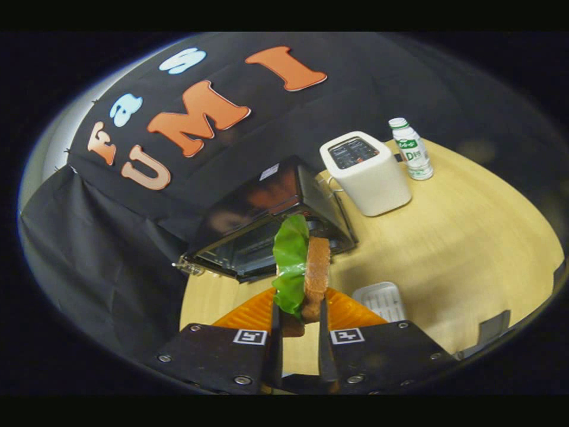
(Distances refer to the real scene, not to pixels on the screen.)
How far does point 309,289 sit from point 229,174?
0.73 metres

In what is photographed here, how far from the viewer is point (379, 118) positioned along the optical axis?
53.7 cm

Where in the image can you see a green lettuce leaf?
(290, 260)

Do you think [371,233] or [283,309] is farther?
[371,233]

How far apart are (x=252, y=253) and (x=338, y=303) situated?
44.6 cm

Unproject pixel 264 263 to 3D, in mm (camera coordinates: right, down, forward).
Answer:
(-54, 147, 482)

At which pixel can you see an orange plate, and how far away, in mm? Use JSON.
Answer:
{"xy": [351, 314], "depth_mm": 90}

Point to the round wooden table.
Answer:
(467,237)

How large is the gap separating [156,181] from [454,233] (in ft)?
3.55

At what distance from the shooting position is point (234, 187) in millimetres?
821

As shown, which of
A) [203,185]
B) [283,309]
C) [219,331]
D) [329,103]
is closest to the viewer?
[219,331]

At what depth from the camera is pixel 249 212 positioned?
353mm

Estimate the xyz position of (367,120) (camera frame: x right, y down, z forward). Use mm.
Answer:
(275, -368, 548)

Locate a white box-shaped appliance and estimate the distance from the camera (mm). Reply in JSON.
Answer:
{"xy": [368, 175], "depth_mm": 310}

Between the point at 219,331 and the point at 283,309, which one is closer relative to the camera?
the point at 219,331

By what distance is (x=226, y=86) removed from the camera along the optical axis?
46.0 centimetres

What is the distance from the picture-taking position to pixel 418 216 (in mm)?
315

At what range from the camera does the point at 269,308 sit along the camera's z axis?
0.345 feet

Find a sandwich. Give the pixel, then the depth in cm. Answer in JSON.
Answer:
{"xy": [316, 276], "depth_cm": 12.2}

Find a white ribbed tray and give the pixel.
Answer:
(383,299)

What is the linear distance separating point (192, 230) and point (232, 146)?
714 mm

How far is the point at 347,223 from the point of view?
38.6cm

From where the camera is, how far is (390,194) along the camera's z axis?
331 mm
